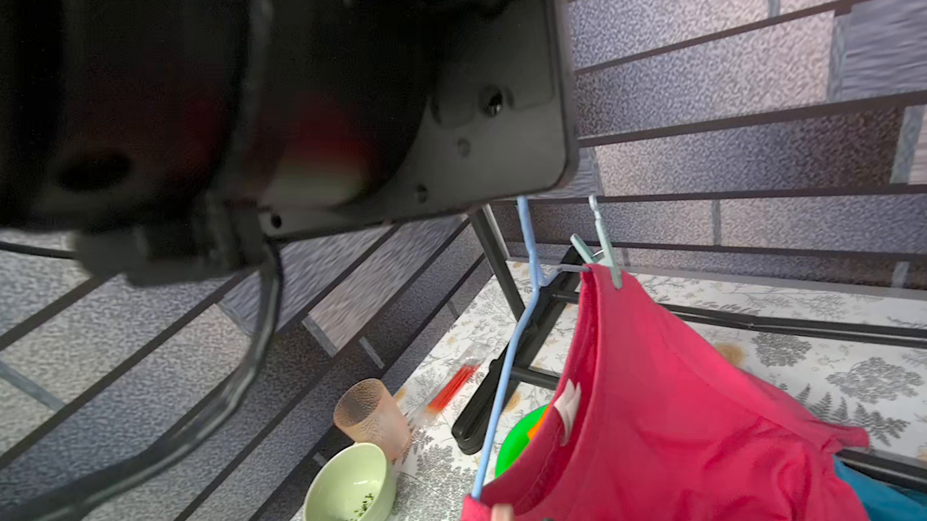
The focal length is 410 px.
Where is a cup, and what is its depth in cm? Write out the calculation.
Position in the image: (367, 413)
Opposite edges: (345, 392), (408, 445)
Size in pixels = sqrt((408 - 345)**2 + (445 - 392)**2) = 82 px
Real size ~ 11.5 cm
Distance from the camera = focal length * real size / size in pixels = 410 * 11.5 / 82 = 57.5 cm
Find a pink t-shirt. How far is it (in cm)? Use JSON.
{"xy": [697, 501], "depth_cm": 31.7}
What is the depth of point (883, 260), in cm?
50.3
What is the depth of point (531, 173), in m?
0.074
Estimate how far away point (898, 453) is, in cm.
37.2
